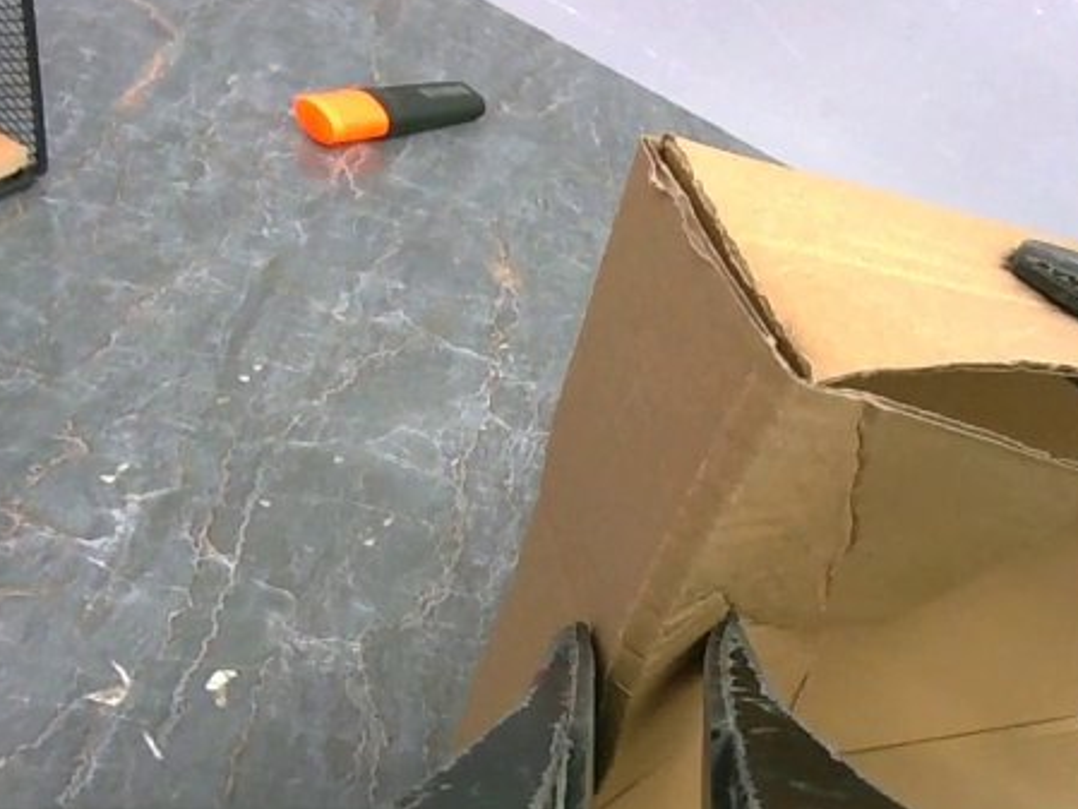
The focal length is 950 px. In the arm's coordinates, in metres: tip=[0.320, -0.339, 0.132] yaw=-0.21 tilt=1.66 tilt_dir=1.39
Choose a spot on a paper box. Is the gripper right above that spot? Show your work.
Paper box: at (822, 430)
Where the gripper would land: (656, 646)
Offset right in the image ≈ 0.001 m
Offset up in the image ≈ -0.007 m (measured parallel to the ground, though from here the point appears above the landing spot)
Image right, in the arm's axes = (cos(yaw), sin(yaw)) = (cos(-0.21), sin(-0.21)) = (0.978, -0.208)
Image up, in the arm's axes = (-sin(yaw), cos(yaw)) = (0.208, 0.978)
Move = offset right · image right + offset up · image up = 0.001 · (0.978, -0.208) + (-0.007) · (0.208, 0.978) = (0.000, -0.007) m
Target = tip + move = (0.320, -0.339) + (0.000, -0.007) = (0.320, -0.346) m
Distance to move = √(0.000² + (-0.007)²) = 0.007 m
Lined up (within 0.02 m)? 0.007 < 0.02, so yes
